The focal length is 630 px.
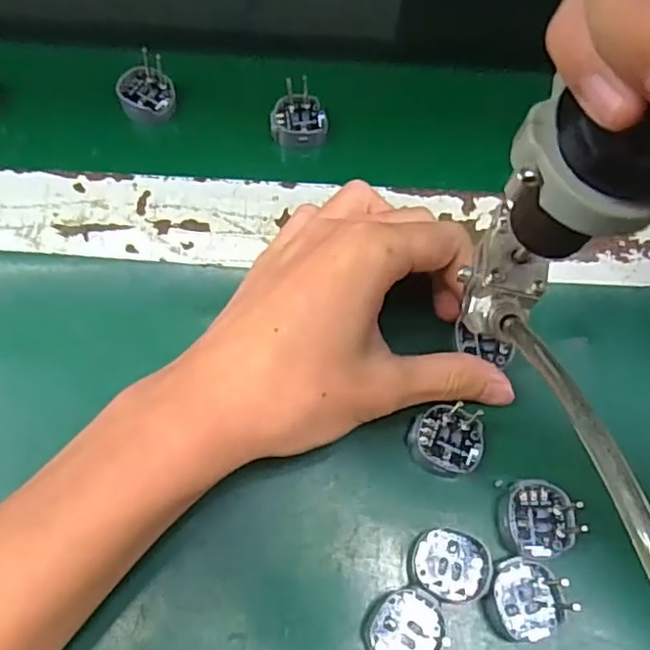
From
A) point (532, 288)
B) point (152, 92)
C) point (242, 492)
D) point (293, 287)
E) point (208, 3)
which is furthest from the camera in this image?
point (208, 3)

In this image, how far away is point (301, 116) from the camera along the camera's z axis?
12.75 inches

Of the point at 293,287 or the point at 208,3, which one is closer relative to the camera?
the point at 293,287

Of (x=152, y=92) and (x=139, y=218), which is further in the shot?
(x=152, y=92)

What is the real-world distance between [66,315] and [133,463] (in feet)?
0.315

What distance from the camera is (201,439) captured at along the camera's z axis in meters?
0.200

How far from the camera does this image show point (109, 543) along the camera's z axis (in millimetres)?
185

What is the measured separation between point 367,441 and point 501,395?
58 mm

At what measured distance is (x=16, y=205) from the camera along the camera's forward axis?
288 millimetres

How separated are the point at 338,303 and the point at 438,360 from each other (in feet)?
0.179

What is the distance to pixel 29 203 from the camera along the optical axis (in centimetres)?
28.8

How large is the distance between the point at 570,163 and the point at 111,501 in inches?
6.11

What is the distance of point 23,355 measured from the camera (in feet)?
0.842

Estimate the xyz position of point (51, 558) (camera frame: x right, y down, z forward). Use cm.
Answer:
(-7.8, 6.7, 17.9)

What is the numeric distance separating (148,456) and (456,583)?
0.122 m

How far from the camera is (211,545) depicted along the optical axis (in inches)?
9.17

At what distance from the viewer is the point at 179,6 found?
1.041 metres

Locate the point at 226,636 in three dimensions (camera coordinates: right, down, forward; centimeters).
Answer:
(-3.5, 11.1, 22.3)

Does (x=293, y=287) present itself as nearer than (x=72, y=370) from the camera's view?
Yes

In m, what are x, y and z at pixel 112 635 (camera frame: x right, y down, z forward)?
(-0.074, 0.109, 0.219)

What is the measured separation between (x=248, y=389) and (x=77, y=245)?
0.418 feet

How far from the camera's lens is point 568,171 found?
0.139 meters

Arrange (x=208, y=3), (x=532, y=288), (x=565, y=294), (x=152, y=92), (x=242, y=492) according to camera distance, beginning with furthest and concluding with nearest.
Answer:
(x=208, y=3), (x=152, y=92), (x=565, y=294), (x=242, y=492), (x=532, y=288)
